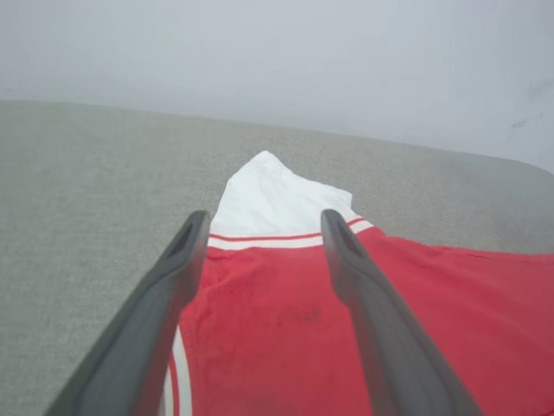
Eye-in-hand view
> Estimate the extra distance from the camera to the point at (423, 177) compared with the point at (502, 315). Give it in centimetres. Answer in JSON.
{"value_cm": 14.7}
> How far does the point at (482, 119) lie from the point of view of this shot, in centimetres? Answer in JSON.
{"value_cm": 69.2}
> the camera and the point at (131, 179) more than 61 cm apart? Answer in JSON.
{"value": false}
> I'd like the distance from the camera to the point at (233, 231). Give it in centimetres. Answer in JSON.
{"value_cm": 25.7}
